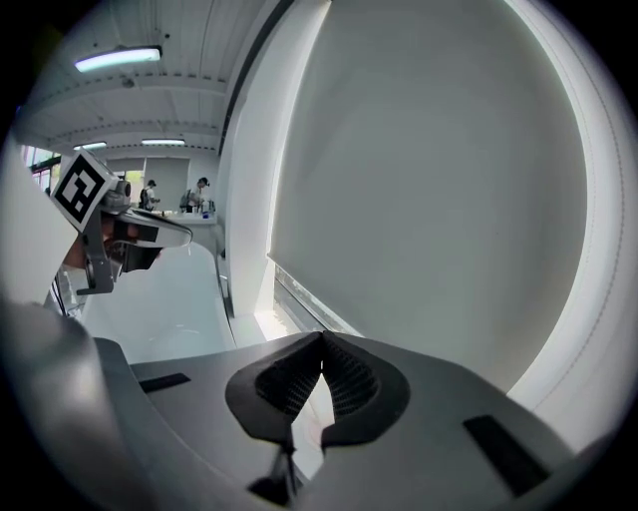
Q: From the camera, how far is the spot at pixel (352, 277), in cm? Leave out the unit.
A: 30.4
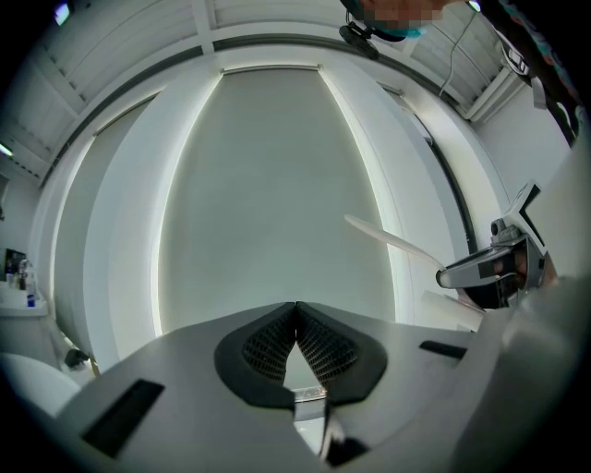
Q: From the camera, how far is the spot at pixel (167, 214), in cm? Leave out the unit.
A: 40.0
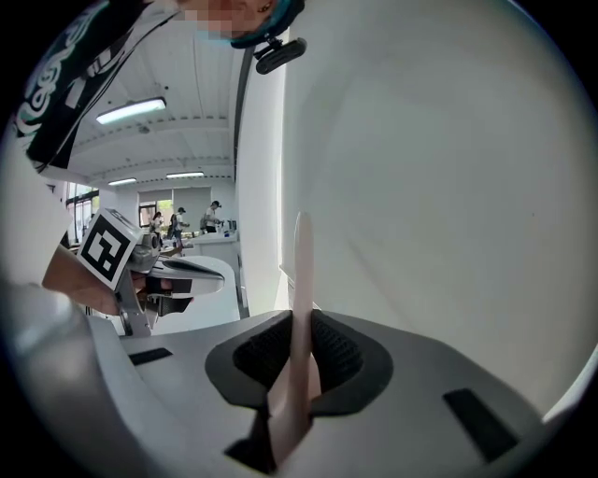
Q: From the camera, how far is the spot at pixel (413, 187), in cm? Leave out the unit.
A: 13.4
